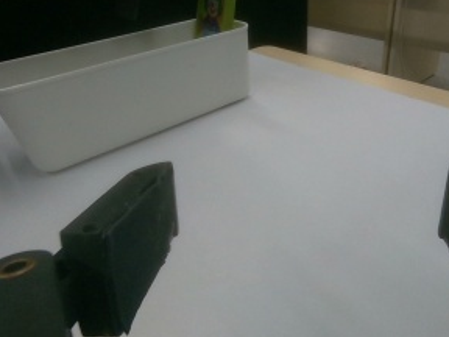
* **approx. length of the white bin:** 26 centimeters
